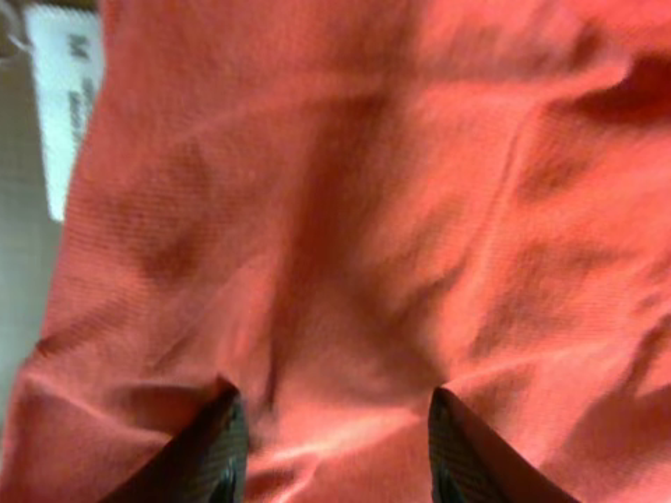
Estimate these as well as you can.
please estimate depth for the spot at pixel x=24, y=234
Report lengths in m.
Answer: 0.08 m
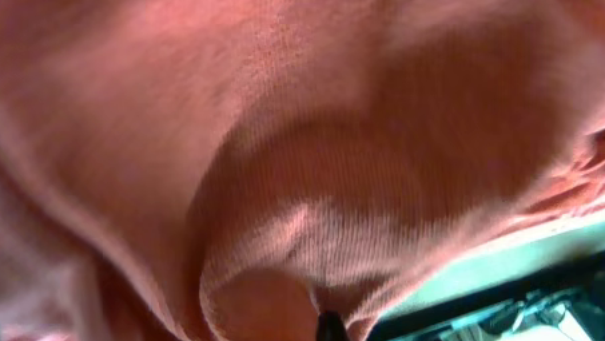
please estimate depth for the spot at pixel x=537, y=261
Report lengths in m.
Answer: 0.44 m
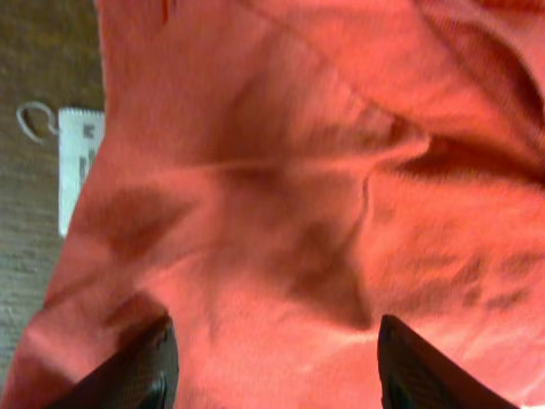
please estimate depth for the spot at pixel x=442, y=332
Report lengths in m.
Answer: 0.13 m
